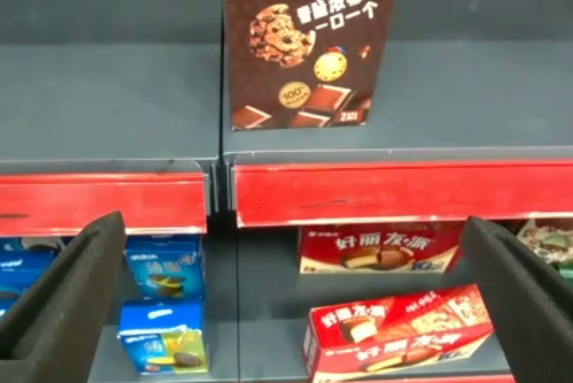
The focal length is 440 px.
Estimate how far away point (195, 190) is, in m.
0.291
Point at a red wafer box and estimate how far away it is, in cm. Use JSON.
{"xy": [426, 328], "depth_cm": 55.1}
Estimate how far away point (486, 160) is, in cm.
30.4
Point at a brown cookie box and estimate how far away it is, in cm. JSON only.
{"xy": [283, 34], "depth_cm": 25.7}
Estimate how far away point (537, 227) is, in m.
0.612
